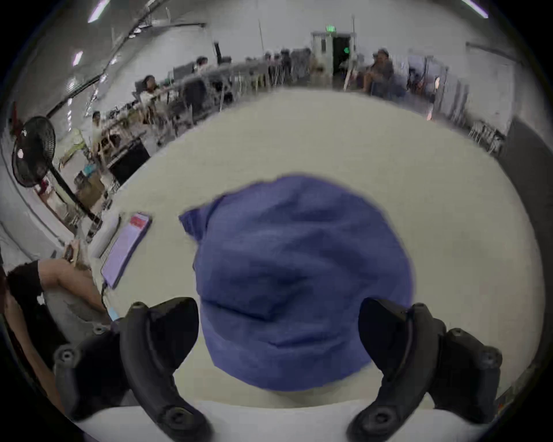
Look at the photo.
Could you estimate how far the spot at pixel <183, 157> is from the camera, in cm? 38.3cm.
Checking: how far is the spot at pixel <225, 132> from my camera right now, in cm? 43.9cm.
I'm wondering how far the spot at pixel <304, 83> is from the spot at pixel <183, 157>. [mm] 4498mm.
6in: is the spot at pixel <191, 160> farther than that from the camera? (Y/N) Y.
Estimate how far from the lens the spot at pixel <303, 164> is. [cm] 29.8cm.
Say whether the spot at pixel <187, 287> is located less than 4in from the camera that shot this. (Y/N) N.
